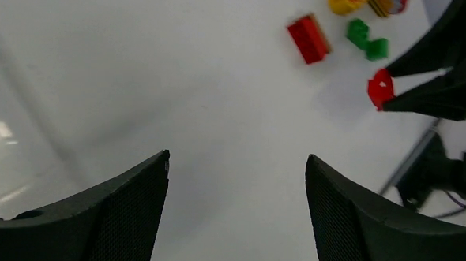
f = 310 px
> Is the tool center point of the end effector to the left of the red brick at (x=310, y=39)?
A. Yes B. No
A.
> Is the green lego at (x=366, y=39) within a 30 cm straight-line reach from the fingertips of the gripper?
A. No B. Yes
A.
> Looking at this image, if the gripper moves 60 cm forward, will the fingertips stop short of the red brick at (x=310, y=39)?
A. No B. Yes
A.
